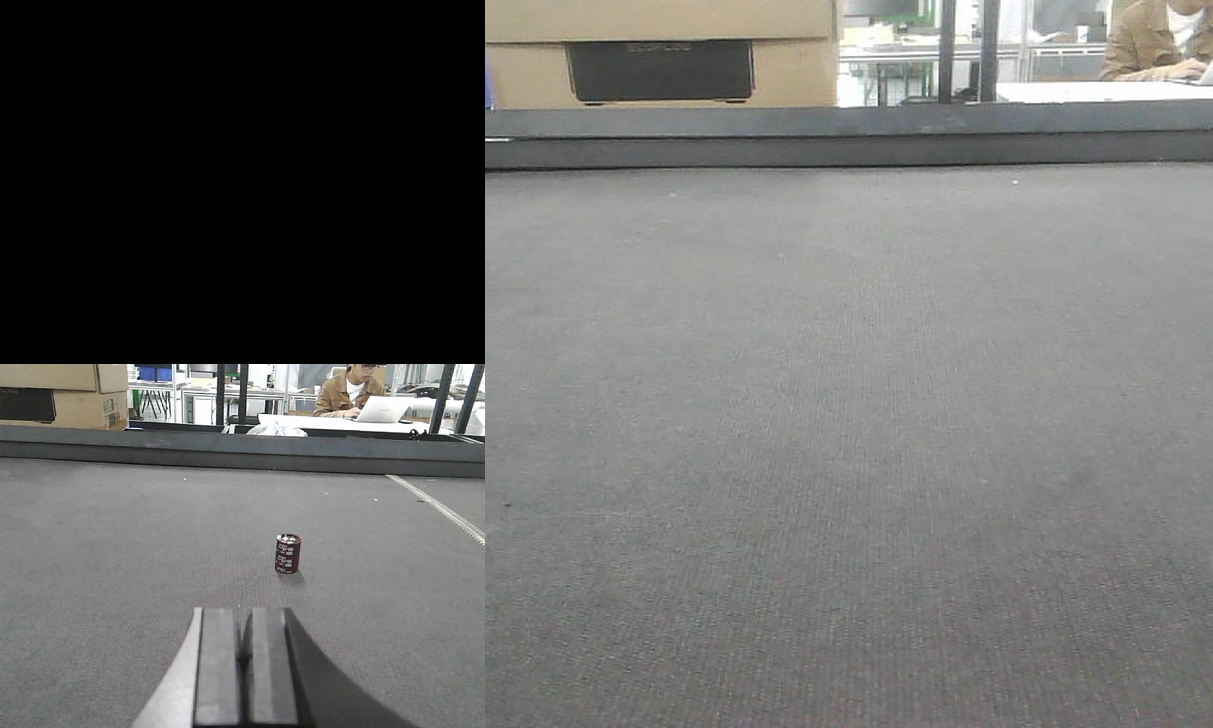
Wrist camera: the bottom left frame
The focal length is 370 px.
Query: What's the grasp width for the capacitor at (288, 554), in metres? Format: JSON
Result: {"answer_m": 0.029}
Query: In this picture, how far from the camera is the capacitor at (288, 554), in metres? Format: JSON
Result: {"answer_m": 0.449}
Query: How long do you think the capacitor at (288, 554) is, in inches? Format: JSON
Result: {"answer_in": 1.9}
